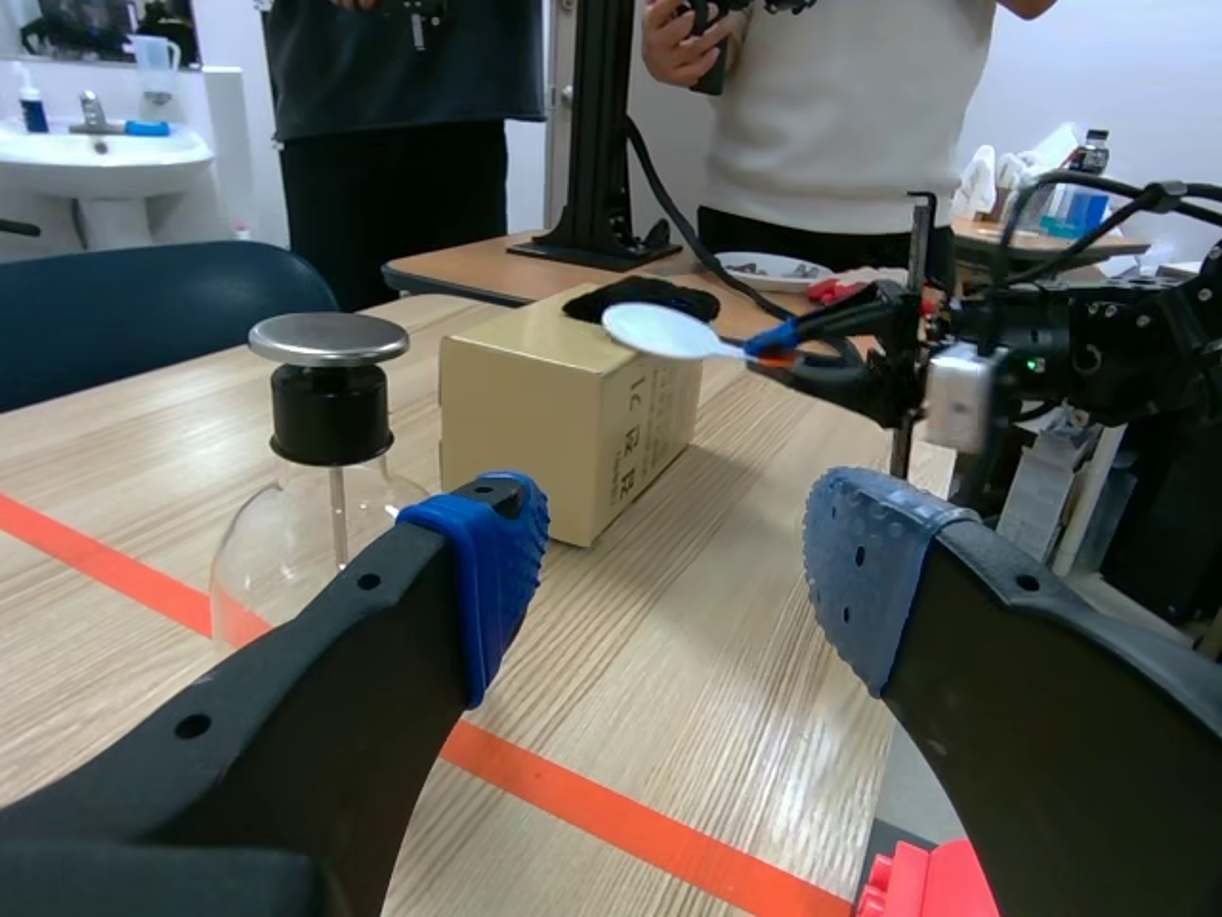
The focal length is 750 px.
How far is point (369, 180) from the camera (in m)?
1.336
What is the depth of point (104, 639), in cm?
32.8
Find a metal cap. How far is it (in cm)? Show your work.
Location: (312, 339)
Endpoints: (249, 341), (407, 341)
Size in the image = 407 - 249 = 158 px
Real size: about 4.7 cm
Depth = focal length * real size / size in the image = 750 * 4.7 / 158 = 22.3 cm
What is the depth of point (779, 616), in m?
0.383
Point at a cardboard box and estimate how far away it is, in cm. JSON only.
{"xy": [545, 400], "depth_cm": 38.6}
